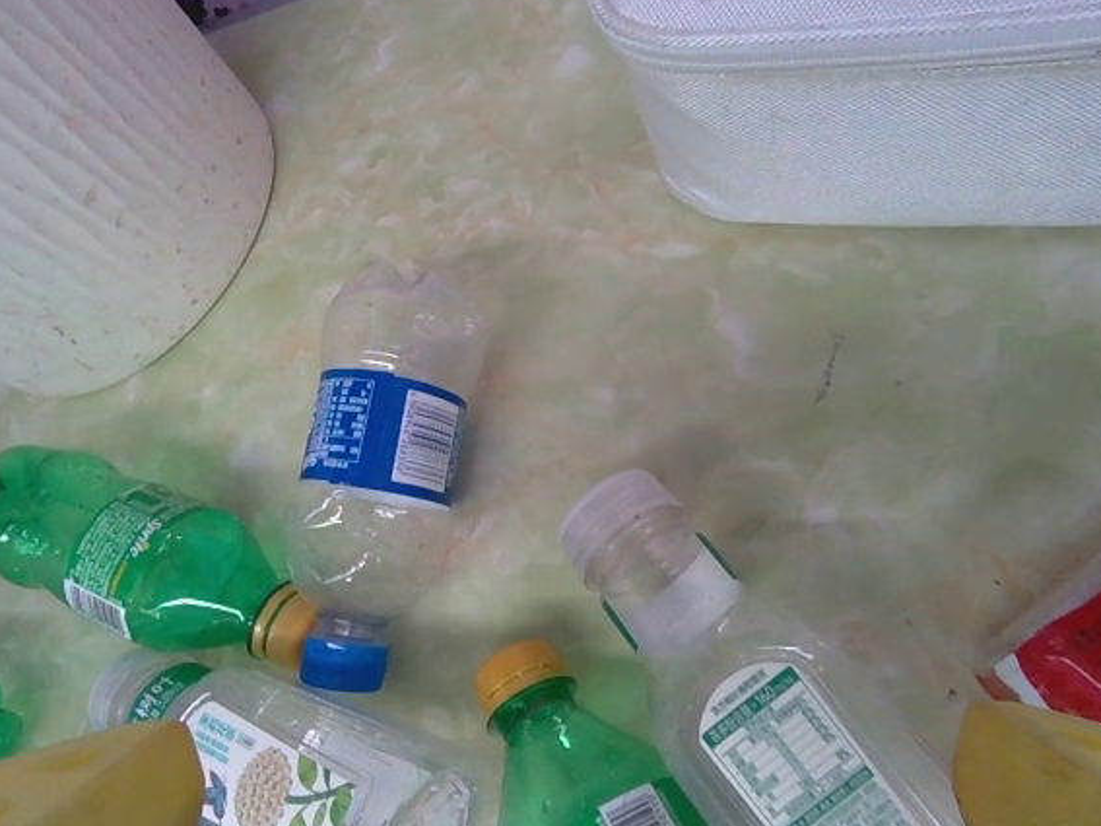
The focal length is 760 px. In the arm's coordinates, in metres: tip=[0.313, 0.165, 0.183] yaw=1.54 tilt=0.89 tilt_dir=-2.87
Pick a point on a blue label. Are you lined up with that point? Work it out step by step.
Blue label: at (385, 434)
Where the gripper would land if it went straight down: (728, 759)
Gap right in the image ≈ -0.107 m
Gap up in the image ≈ 0.109 m
Image right, in the arm's axes = (cos(yaw), sin(yaw)) = (cos(1.54), sin(1.54)) = (0.031, 1.000)
Image up, in the arm's axes = (-sin(yaw), cos(yaw)) = (-1.000, 0.031)
Move = gap right × image right + gap up × image up = -0.107 × (0.031, 1.000) + 0.109 × (-1.000, 0.031) = (-0.112, -0.104) m
Goal = tip + move = (0.313, 0.165) + (-0.112, -0.104) = (0.201, 0.061) m
Length of the move = √((-0.112)² + (-0.104)²) = 0.153 m
Lined up (within 0.02 m)? 0.153 ≥ 0.02, so no
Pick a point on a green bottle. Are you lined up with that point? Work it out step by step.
Green bottle: at (164, 568)
Where the gripper would land if it went straight down: (728, 759)
Gap right in the image ≈ -0.204 m
Gap up in the image ≈ 0.072 m
Image right, in the arm's axes = (cos(yaw), sin(yaw)) = (cos(1.54), sin(1.54)) = (0.031, 1.000)
Image up, in the arm's axes = (-sin(yaw), cos(yaw)) = (-1.000, 0.031)
Move = gap right × image right + gap up × image up = -0.204 × (0.031, 1.000) + 0.072 × (-1.000, 0.031) = (-0.078, -0.202) m
Goal = tip + move = (0.313, 0.165) + (-0.078, -0.202) = (0.235, -0.037) m
Length of the move = √((-0.078)² + (-0.202)²) = 0.217 m
Lined up (within 0.02 m)? 0.217 ≥ 0.02, so no
